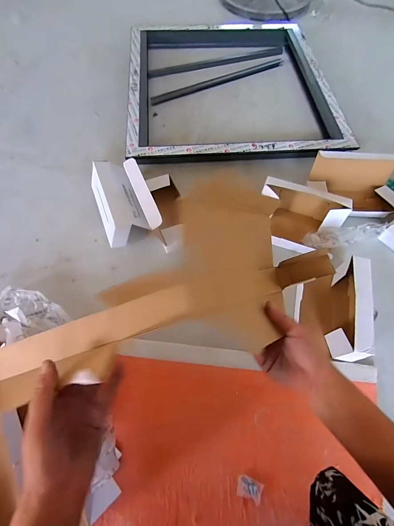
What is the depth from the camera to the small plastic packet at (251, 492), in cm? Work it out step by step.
Edge pixels: (237, 483), (261, 495)
Physical size across the view ≈ 4.9 cm
Size in pixels = √((261 - 237)² + (495 - 483)²) = 27 px
Focal length ≈ 270 px
Depth = focal length · physical size / size in pixels = 270 · 4.9 / 27 = 49.0 cm
